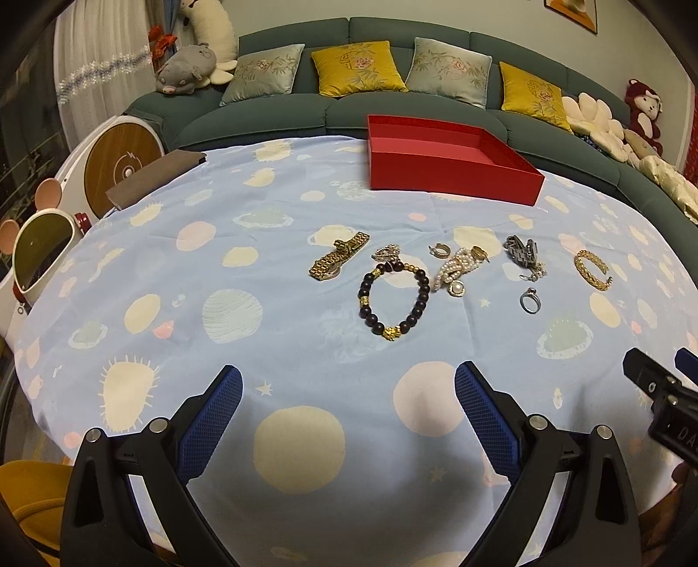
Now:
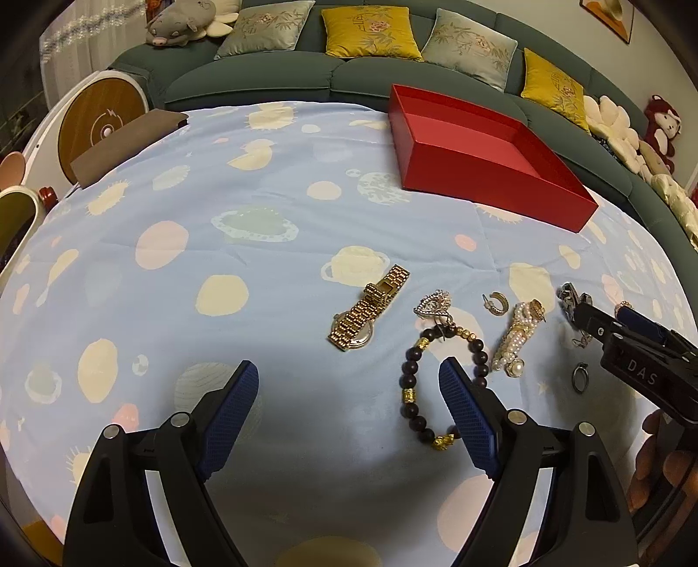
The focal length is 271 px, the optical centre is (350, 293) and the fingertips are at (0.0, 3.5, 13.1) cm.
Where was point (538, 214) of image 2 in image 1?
[491, 195]
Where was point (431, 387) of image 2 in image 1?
[383, 301]
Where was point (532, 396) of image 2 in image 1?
[476, 309]
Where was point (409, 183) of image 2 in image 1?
[374, 184]
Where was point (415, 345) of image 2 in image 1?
[369, 272]
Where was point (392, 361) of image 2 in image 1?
[354, 283]
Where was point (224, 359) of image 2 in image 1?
[238, 287]
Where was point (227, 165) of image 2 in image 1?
[241, 184]
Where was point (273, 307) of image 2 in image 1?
[274, 260]
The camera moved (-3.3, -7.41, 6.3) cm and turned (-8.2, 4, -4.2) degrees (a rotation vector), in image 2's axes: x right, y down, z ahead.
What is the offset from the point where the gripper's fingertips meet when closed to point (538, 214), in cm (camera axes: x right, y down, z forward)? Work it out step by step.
In image 1: (491, 195)
Lens distortion: too large to triangulate
Estimated depth ≈ 23.2 cm
Right of the camera ≈ 20.4 cm
Down from the camera ≈ -8.5 cm
Offset = (right, down, depth) - fingertips = (20.4, -8.5, 23.2) - (0.0, 3.5, 13.1) = (20.4, -12.0, 10.1) cm
Would the fingertips close on that exact spot? no
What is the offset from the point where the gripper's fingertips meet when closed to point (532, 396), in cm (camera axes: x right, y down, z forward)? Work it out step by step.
In image 1: (476, 309)
Lens distortion: too large to triangulate
Estimated depth ≈ 13.4 cm
Right of the camera ≈ 11.6 cm
Down from the camera ≈ 6.6 cm
Offset = (right, down, depth) - fingertips = (11.6, 6.6, 13.4) - (0.0, 3.5, 13.1) = (11.6, 3.1, 0.3) cm
Would the fingertips close on that exact spot? no
